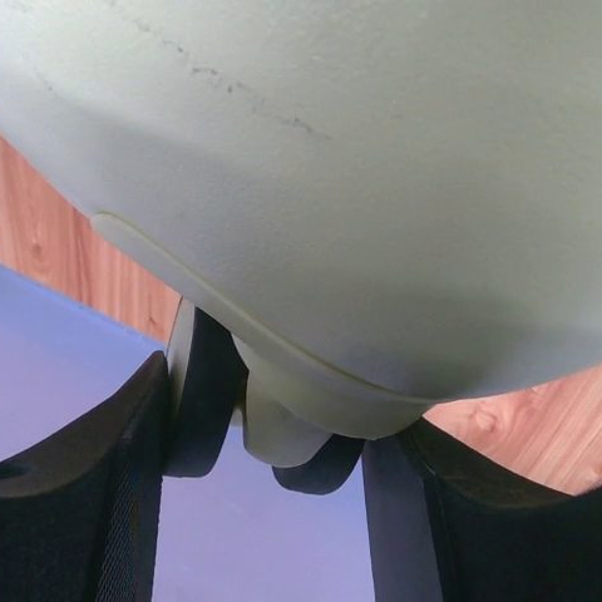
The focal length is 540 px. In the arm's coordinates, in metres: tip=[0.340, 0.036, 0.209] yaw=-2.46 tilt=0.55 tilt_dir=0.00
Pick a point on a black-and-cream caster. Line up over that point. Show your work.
Black-and-cream caster: pixel (201, 390)
Spot straight below the gripper: (281, 373)
Gap right in the picture ≈ -0.004 m
Gap up in the picture ≈ 0.017 m (measured parallel to the ground, though from here the point appears below the landing spot)
Picture right, in the arm's axes = (cos(yaw), sin(yaw)) = (cos(-2.46), sin(-2.46)) = (-0.777, -0.630)
Picture up, in the arm's axes = (-sin(yaw), cos(yaw)) = (0.630, -0.777)
Move = gap right × picture right + gap up × picture up = -0.004 × (-0.777, -0.630) + 0.017 × (0.630, -0.777) = (0.014, -0.011) m
Goal = tip + move = (0.340, 0.036) + (0.014, -0.011) = (0.354, 0.025) m
Distance to move = √(0.014² + (-0.011)²) = 0.018 m
Lined up before moving (within 0.02 m)? 0.018 < 0.02, so yes
